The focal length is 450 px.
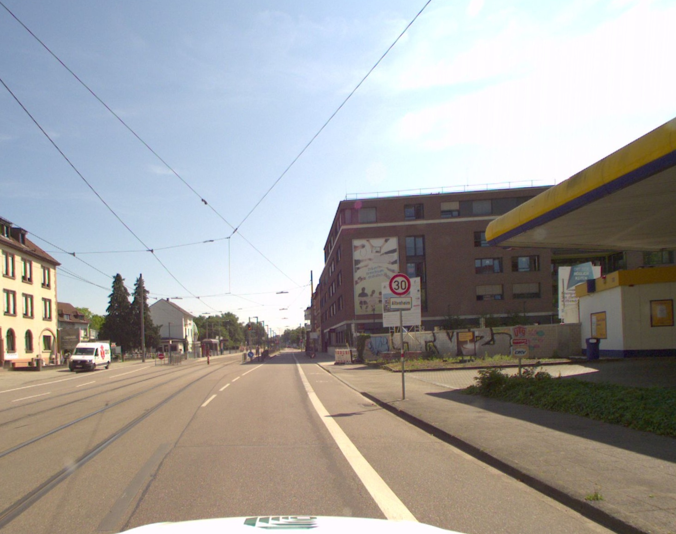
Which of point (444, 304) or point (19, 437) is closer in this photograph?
point (19, 437)

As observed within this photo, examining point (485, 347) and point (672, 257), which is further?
point (672, 257)

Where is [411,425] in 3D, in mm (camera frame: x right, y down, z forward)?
(1384, 3031, 8552)

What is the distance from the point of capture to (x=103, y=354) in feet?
127

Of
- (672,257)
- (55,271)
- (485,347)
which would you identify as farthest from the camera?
(672,257)

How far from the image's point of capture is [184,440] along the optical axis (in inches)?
268

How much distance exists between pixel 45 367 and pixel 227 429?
37188 millimetres

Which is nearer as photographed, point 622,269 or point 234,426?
point 234,426

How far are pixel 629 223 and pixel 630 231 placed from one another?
1.54 meters

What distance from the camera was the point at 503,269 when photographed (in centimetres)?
5190

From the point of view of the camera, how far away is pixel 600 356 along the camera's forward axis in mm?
21103

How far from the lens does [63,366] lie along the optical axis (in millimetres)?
39345

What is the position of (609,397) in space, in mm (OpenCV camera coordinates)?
(4782, 2354, 8521)

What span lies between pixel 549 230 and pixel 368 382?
321 inches

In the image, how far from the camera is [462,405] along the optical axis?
10257 millimetres

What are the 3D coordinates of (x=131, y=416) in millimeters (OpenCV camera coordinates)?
(-4965, 3477, 9735)

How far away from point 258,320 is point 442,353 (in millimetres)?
23082

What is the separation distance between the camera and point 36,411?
1066cm

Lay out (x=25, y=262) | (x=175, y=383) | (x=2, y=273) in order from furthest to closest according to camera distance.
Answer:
(x=25, y=262) > (x=2, y=273) > (x=175, y=383)

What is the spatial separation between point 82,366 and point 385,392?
31.5 meters

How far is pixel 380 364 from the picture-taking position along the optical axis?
26442 millimetres

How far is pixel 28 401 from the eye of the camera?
13.3 meters

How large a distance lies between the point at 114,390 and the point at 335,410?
35.6ft
